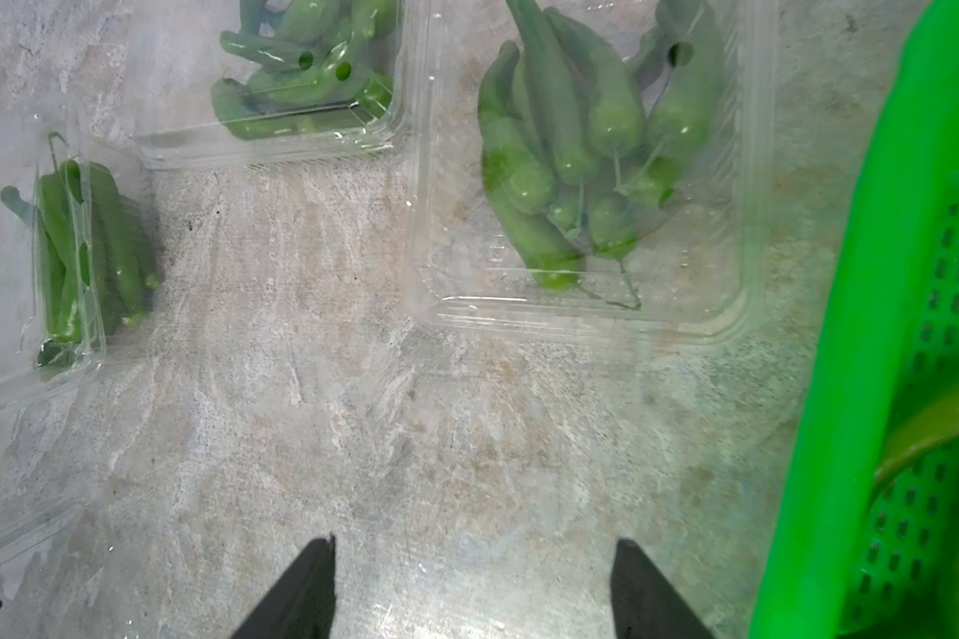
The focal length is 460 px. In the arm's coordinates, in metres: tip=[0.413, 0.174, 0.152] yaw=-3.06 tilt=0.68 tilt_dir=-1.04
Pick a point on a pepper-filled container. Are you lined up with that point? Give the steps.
Pepper-filled container: at (578, 318)
Going straight down, the gripper lands at: (581, 452)
Gap right in the image ≈ 0.000 m
Gap up in the image ≈ 0.061 m
Image right, in the arm's axes = (cos(yaw), sin(yaw)) = (cos(-3.06), sin(-3.06)) = (-0.997, -0.082)
Image up, in the arm's axes = (-sin(yaw), cos(yaw)) = (0.082, -0.997)
Move = gap right · image right + gap up · image up = 0.000 · (-0.997, -0.082) + 0.061 · (0.082, -0.997) = (0.005, -0.061) m
Goal = tip + move = (0.413, 0.174) + (0.005, -0.061) = (0.418, 0.113) m
Distance to move = √(0.005² + (-0.061)²) = 0.061 m
Lined up (within 0.02 m)? 0.061 ≥ 0.02, so no
